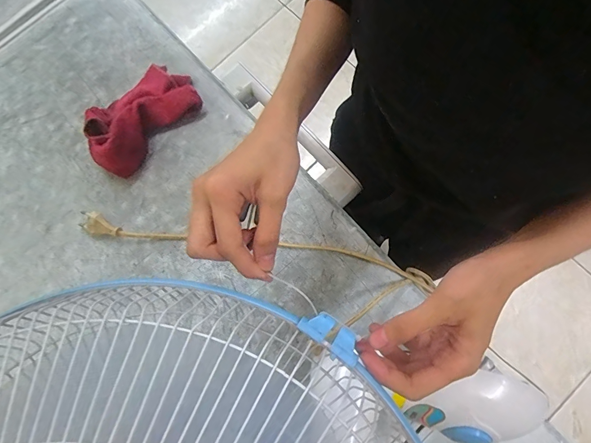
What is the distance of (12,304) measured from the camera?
504 mm

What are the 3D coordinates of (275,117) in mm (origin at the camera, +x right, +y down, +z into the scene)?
(-14, -80, 270)

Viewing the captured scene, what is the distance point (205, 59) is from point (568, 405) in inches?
73.09

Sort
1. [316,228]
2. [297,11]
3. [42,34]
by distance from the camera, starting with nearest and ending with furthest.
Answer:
1. [316,228]
2. [42,34]
3. [297,11]

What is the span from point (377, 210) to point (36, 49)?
22.51 inches

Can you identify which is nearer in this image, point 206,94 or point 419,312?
point 419,312

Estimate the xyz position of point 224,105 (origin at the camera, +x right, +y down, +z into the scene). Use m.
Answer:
(-0.100, -0.168, 0.519)

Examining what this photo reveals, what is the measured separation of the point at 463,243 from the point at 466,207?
50 mm

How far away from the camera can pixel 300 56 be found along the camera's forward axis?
1.002ft

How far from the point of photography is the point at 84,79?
1.822 feet

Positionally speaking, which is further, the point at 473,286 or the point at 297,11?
the point at 297,11

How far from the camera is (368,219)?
0.532 m

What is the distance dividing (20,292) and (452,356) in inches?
21.73

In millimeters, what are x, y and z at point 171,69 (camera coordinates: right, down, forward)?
(-179, -223, 532)

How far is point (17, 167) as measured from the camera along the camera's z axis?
535mm

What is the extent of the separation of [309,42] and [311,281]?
0.905 feet

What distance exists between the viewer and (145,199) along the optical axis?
50.0 cm

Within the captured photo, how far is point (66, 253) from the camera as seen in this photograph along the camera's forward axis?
0.500 m

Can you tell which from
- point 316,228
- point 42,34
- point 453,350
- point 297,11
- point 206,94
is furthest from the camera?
point 297,11

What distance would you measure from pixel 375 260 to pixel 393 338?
0.763 ft

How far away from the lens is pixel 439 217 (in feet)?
1.590

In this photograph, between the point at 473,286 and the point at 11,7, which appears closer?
the point at 473,286

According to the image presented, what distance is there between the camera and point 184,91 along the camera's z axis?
505mm
